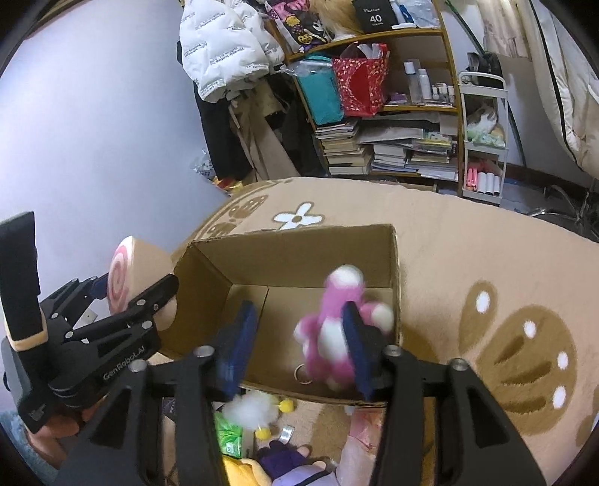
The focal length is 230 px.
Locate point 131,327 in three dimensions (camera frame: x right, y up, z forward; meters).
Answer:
(-0.102, -0.049, 0.107)

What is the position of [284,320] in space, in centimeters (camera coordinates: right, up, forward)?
(-1.8, -9.3, 28.7)

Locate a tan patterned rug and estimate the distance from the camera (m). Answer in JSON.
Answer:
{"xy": [486, 262], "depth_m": 0.235}

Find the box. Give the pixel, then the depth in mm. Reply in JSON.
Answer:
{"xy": [292, 258], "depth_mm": 257}

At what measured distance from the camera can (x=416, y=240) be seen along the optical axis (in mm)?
310

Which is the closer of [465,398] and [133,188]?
[465,398]

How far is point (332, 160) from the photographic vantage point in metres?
1.103

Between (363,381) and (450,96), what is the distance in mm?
1033

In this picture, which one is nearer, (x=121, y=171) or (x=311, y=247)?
(x=311, y=247)

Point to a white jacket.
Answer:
(225, 45)

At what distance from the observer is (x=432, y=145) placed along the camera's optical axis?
2.617 feet

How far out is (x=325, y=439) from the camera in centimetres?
17.8

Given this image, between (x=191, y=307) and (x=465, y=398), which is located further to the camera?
(x=191, y=307)

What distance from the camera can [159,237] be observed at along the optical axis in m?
1.141

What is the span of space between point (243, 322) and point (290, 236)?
13.8cm

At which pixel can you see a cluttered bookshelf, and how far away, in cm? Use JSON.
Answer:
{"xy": [374, 112], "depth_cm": 76.8}

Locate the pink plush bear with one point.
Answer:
(337,325)

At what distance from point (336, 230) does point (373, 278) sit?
8.7cm

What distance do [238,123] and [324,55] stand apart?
518 mm

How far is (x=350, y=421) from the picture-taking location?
0.605ft

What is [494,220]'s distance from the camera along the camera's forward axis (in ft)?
0.898

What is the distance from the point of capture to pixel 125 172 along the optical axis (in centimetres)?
89.9
